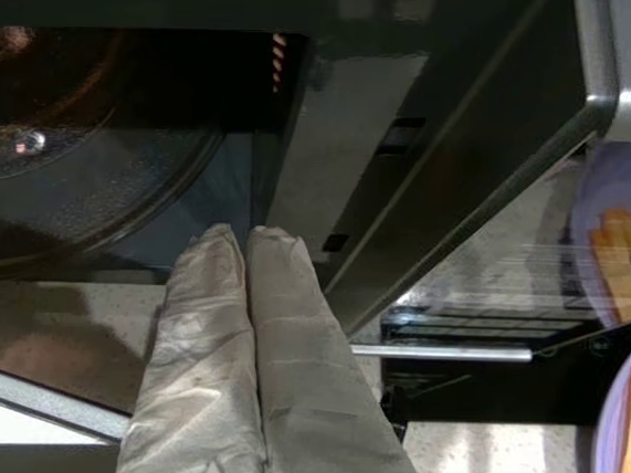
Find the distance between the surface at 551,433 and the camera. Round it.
The depth is 41 cm.
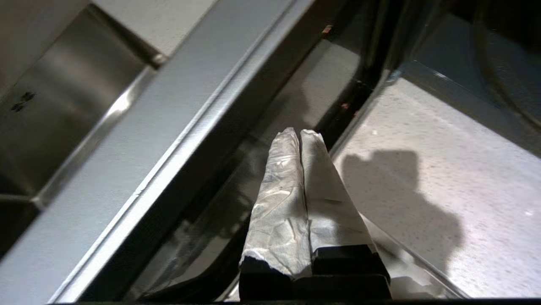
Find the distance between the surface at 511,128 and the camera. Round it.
The depth is 30 cm.
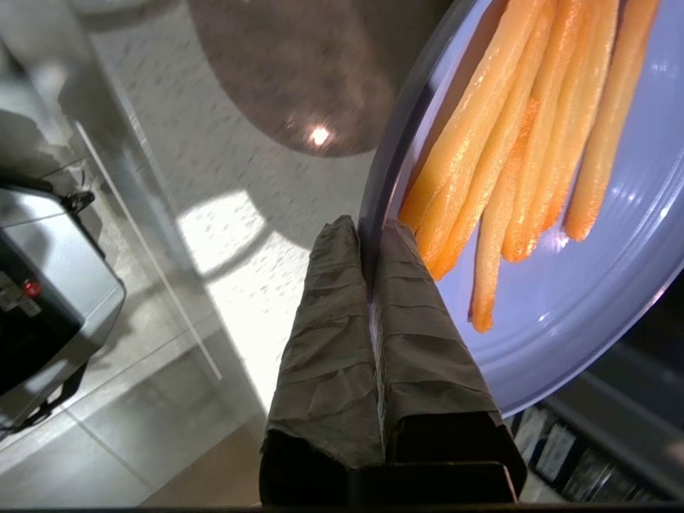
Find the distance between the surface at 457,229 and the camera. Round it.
The depth is 15 cm.
